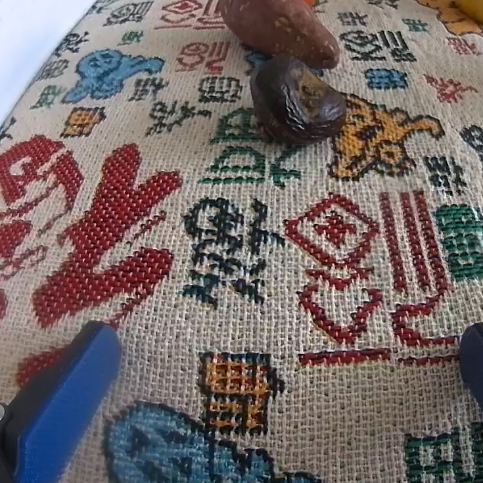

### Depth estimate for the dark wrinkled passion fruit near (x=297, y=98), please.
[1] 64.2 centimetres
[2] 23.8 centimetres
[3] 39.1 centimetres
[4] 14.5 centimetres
[4] 14.5 centimetres

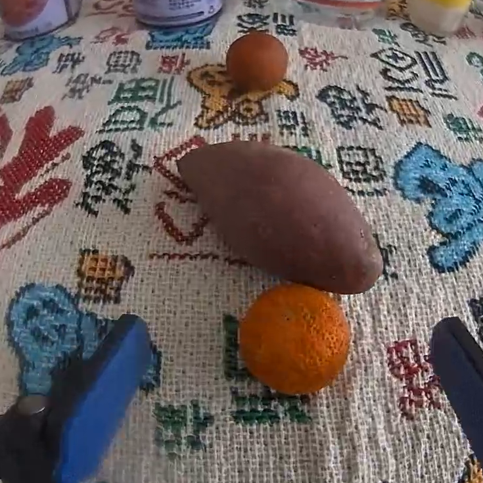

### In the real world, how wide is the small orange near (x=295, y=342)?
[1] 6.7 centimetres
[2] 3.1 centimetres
[2] 3.1 centimetres

